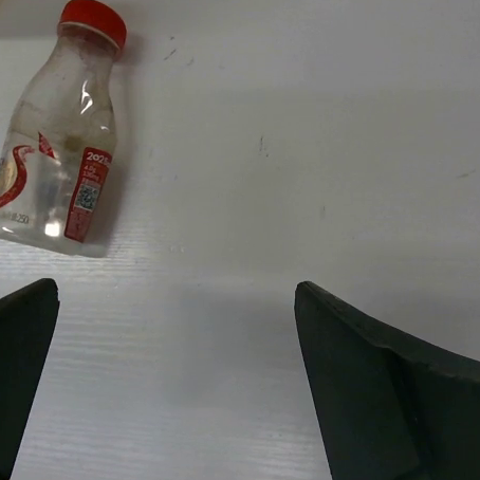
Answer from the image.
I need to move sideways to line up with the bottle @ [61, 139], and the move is 2.7 in left.
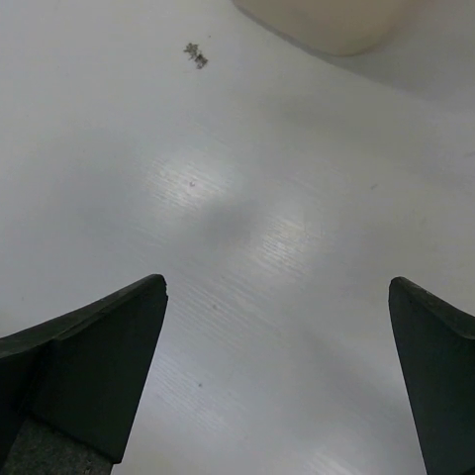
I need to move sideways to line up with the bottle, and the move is 1.4 in right.
